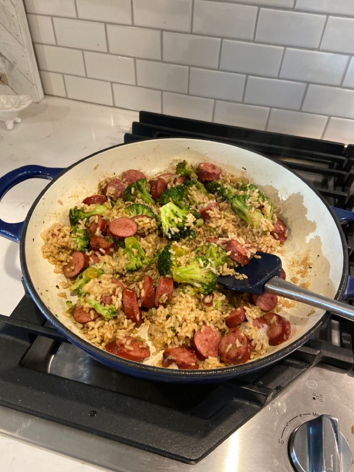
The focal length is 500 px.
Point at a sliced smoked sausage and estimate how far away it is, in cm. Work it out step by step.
Position in the image: (129, 349)
Edge pixels: (105, 345), (149, 352)
Size in pixels = √((149 - 105)² + (352 - 345)²) = 45 px
Real size ≈ 3.8 cm
Depth = focal length · real size / size in pixels = 500 · 3.8 / 45 = 42.2 cm
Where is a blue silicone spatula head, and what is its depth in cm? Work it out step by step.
Position in the image: (254, 274)
Edge pixels: (225, 287), (281, 261)
Size in pixels = √((281 - 225)² + (287 - 261)²) = 62 px
Real size ≈ 5.8 cm
Depth = focal length · real size / size in pixels = 500 · 5.8 / 62 = 46.8 cm
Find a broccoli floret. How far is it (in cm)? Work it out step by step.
Position in the image: (197, 275)
Edge pixels: (174, 267), (216, 282)
Size in pixels = √((216 - 174)² + (282 - 267)²) = 45 px
Real size ≈ 4.2 cm
Depth = focal length · real size / size in pixels = 500 · 4.2 / 45 = 46.7 cm
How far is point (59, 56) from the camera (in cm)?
67.2
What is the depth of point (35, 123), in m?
0.70
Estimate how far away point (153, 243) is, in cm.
51.4
